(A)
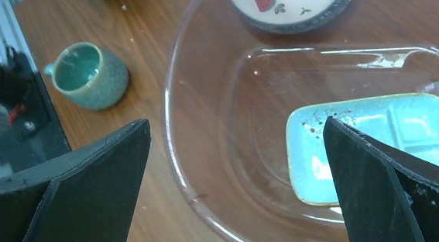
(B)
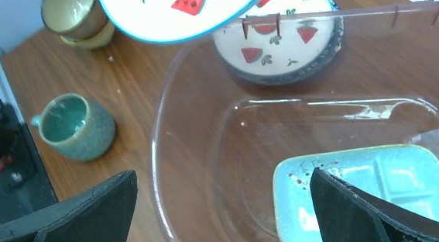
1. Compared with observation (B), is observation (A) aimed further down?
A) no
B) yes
B
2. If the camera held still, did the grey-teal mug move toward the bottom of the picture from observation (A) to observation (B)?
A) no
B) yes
B
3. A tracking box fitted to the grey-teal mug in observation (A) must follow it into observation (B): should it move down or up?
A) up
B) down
B
